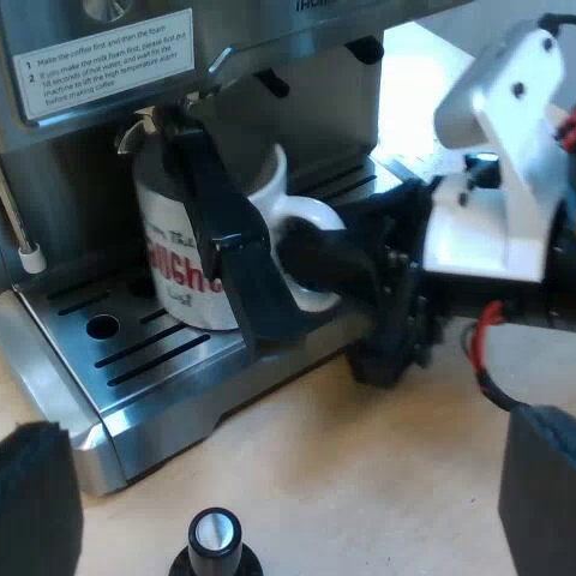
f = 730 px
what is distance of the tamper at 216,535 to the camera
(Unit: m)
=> 0.334
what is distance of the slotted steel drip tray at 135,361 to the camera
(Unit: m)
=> 0.413
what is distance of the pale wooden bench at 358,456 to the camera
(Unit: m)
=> 0.444
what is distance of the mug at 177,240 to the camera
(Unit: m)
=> 0.377
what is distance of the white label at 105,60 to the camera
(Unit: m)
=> 0.258
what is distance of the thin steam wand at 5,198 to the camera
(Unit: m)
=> 0.385
